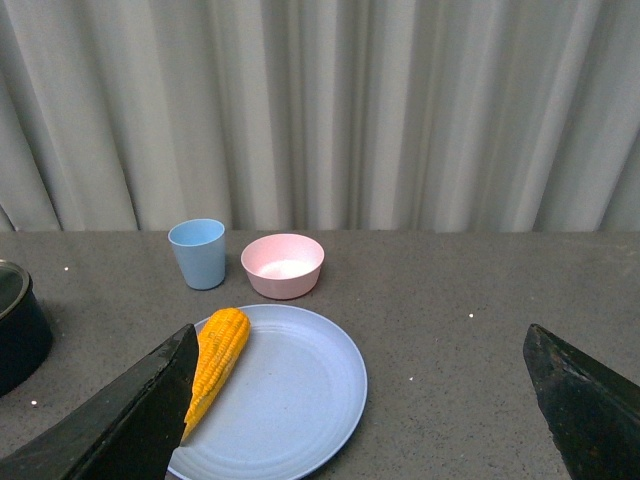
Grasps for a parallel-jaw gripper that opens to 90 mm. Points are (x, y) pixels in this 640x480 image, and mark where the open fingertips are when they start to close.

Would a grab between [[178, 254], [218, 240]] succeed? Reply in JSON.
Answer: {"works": false, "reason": "too_narrow"}

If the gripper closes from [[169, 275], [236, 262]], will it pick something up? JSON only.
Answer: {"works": false, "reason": "slips"}

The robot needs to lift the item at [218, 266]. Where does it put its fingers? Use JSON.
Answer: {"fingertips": [[167, 254], [231, 242]]}

